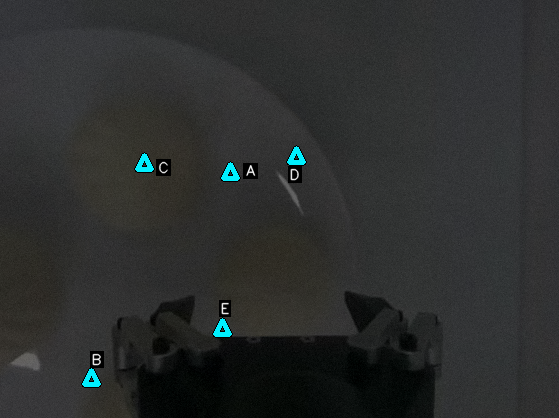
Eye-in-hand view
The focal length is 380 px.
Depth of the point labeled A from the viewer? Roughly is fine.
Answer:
26 cm.
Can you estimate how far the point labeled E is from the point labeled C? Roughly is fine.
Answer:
12 cm.
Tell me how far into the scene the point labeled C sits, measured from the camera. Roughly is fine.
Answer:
24 cm.
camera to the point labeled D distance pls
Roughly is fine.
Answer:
26 cm.
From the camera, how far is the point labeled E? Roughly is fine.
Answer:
25 cm.
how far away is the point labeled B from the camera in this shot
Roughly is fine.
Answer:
22 cm.
